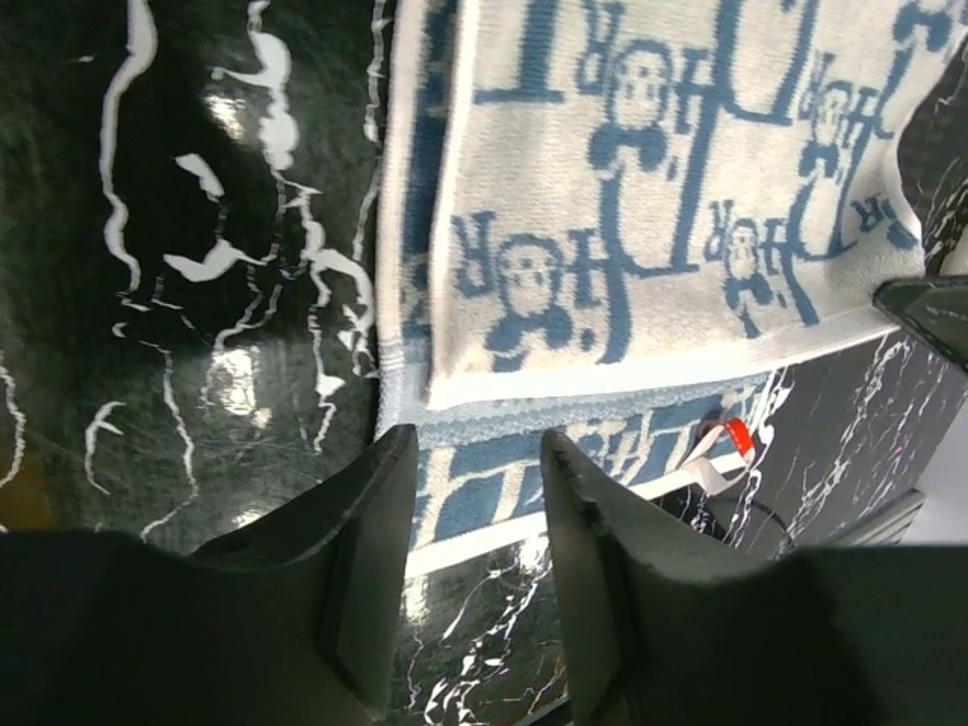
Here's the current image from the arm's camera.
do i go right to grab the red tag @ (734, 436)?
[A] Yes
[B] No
A
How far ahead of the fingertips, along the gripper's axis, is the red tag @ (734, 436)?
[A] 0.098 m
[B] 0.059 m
A
